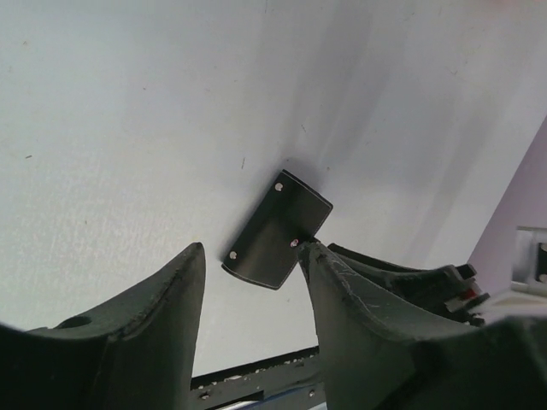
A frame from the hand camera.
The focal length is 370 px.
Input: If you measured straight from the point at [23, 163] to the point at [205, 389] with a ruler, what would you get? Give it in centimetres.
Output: ~31.0 cm
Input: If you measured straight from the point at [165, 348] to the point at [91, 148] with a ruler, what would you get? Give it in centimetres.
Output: ~18.2 cm
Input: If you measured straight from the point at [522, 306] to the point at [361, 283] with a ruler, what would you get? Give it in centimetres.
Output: ~17.9 cm
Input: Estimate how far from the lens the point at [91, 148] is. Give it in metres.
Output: 0.227 m from the camera.
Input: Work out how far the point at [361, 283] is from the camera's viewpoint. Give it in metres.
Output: It's roughly 0.101 m from the lens.
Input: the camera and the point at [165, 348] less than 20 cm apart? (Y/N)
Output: Y
